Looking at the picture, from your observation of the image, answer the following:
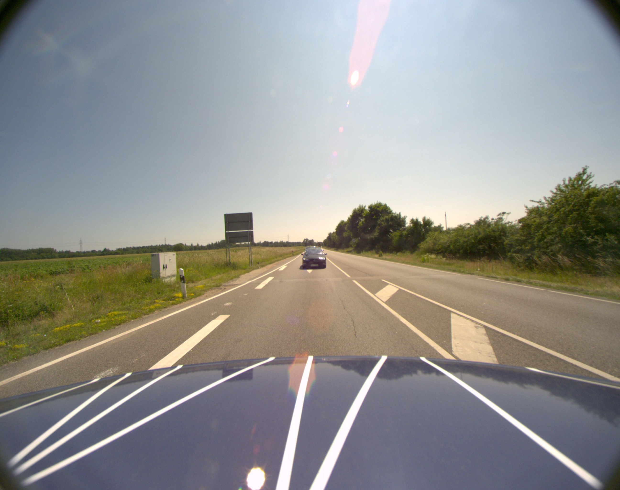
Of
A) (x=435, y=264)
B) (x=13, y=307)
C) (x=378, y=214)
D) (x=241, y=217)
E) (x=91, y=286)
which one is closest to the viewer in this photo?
(x=13, y=307)

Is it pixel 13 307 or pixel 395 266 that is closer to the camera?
pixel 13 307

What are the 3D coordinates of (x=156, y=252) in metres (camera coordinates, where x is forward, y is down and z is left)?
(63.48, 1.44, 45.17)

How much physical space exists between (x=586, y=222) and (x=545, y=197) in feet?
38.4

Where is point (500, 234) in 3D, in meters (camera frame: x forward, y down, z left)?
(14.80, -0.90, -12.86)

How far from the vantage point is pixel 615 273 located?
8599mm

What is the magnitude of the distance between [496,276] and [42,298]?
59.1ft

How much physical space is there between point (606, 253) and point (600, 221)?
1964mm

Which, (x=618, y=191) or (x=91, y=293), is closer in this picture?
(x=91, y=293)

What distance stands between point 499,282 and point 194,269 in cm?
1590

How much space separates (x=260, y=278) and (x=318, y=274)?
131 inches

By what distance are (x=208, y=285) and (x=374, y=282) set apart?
7590mm

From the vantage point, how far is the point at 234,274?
13.9 metres

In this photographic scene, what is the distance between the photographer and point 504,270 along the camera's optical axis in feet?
36.6

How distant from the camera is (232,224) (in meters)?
17.5

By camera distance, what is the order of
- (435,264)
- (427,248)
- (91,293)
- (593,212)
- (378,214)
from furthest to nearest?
(378,214) > (427,248) > (435,264) > (593,212) > (91,293)

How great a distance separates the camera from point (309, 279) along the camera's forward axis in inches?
429

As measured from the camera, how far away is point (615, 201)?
10069 mm

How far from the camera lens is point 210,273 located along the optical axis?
13331mm

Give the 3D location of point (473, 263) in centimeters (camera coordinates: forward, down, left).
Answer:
(1594, 118, -1187)

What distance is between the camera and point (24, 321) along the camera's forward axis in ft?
19.1

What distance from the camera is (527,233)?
12529 mm

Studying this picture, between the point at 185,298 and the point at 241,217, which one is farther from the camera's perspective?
the point at 241,217
